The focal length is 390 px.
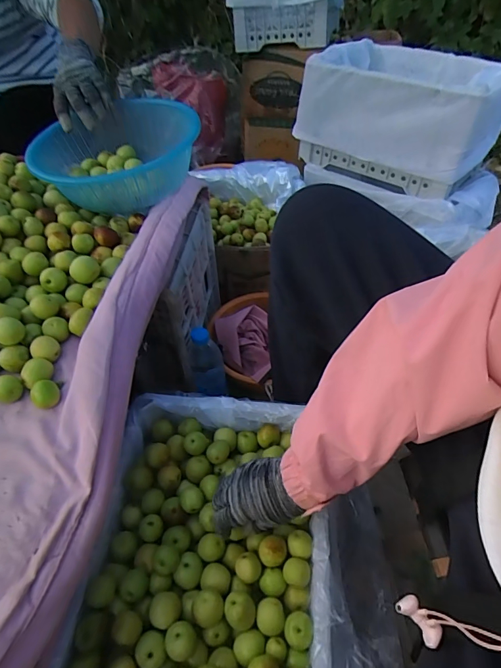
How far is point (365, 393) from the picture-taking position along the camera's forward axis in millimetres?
353

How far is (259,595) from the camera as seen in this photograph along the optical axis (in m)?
0.442

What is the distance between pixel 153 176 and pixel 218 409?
0.372 meters

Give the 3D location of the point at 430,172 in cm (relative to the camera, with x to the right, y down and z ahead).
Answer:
(42.7, -38.1, 92.0)

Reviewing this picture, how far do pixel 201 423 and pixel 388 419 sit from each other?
0.320m

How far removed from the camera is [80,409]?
16.64 inches

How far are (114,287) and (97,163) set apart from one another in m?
0.334

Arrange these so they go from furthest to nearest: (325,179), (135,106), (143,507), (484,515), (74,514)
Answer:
(325,179) > (135,106) > (143,507) > (74,514) > (484,515)

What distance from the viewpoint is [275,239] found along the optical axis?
0.470 m

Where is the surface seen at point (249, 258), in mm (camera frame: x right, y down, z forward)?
(-2, -173, 886)

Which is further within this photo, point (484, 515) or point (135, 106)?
point (135, 106)

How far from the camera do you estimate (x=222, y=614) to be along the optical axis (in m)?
0.423

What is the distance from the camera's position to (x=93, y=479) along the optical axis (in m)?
0.390

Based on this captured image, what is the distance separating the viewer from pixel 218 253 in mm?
890

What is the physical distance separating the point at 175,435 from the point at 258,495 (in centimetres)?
18.8

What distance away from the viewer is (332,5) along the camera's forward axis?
4.056ft

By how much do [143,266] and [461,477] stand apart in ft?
1.469

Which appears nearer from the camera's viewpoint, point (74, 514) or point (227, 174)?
point (74, 514)

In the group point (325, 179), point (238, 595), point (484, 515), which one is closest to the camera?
point (484, 515)

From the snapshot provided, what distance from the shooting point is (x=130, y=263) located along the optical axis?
54.0cm

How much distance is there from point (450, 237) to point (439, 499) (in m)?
0.700

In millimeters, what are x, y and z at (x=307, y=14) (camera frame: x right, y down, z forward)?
(171, -962, 1174)

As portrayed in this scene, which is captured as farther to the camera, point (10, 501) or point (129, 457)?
point (129, 457)
